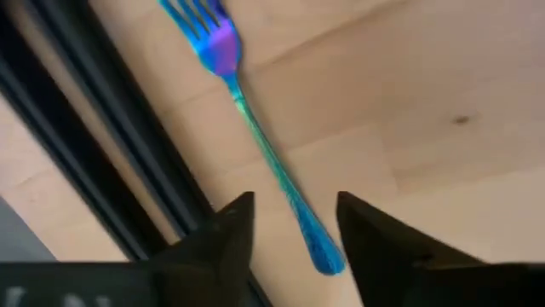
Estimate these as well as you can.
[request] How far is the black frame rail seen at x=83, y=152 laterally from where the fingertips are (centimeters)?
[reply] From here, 12.7 cm to the left.
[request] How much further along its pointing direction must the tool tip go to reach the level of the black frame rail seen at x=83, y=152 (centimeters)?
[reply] That'd be 6.1 cm.
